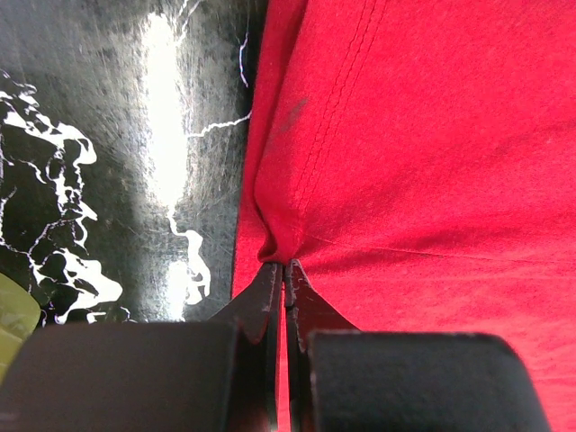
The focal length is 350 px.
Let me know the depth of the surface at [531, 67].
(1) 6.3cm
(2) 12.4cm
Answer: (2)
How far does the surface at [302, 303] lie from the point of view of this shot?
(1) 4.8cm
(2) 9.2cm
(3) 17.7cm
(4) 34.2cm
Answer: (2)
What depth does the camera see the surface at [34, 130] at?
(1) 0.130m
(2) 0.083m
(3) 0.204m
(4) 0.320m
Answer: (1)
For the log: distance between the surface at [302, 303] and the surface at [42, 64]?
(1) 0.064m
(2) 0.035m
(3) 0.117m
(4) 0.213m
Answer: (3)
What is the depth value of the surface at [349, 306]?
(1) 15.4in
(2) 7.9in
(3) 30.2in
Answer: (2)
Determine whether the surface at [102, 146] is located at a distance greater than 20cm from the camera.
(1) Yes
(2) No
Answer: (2)
